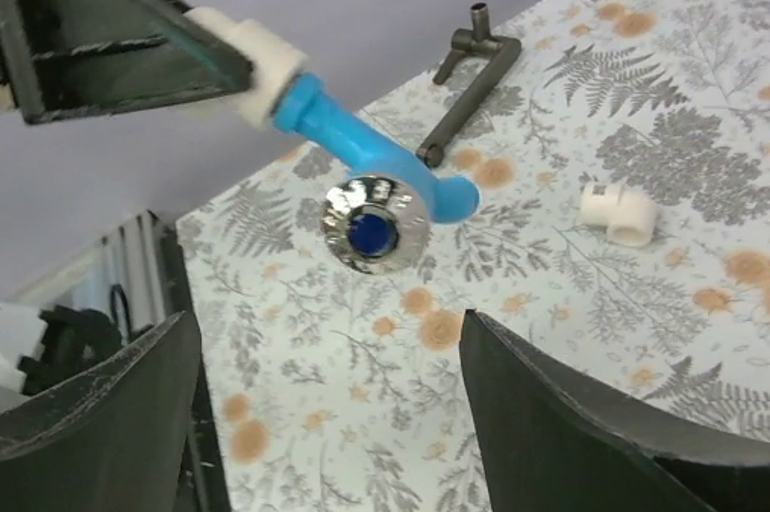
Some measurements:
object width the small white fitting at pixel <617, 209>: 0.06 m
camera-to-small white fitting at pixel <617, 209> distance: 0.48 m
